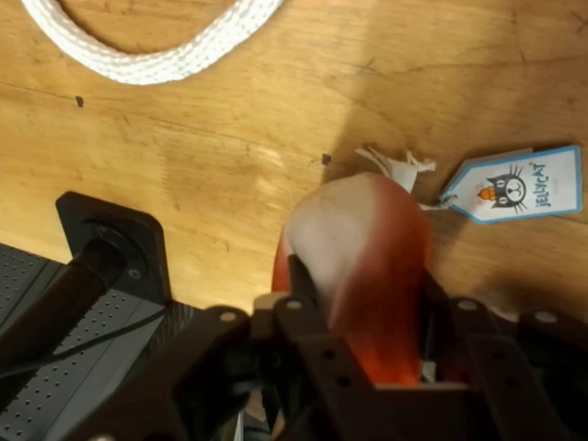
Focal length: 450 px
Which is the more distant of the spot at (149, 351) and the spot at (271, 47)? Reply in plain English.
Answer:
The spot at (149, 351) is further away.
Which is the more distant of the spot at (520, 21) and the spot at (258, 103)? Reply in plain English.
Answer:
The spot at (258, 103) is further away.
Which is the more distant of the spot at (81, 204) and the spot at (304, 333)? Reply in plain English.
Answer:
The spot at (81, 204) is further away.
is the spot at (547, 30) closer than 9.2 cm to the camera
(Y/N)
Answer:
N.
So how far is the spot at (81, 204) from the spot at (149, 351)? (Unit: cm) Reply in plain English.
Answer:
Roughly 87.2 cm.
